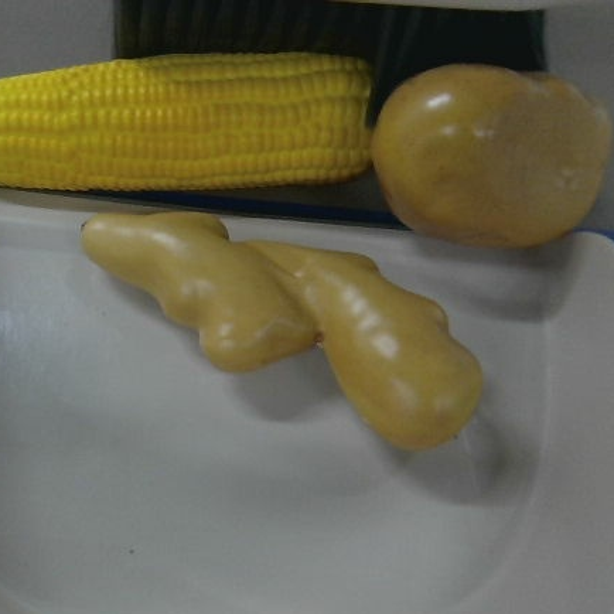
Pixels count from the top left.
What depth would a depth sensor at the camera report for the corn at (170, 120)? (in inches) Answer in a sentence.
The corn at (170, 120) sits 8.9 inches from the camera.

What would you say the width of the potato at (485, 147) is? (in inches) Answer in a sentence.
The true width of the potato at (485, 147) is 2.8 inches.

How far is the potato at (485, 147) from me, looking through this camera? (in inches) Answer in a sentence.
The depth of the potato at (485, 147) is 7.5 inches.

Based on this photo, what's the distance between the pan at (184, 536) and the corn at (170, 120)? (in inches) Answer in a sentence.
The actual distance between the pan at (184, 536) and the corn at (170, 120) is close to 5.4 inches.

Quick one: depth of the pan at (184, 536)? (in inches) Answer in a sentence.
The pan at (184, 536) lies at roughly 7.5 inches from the camera.

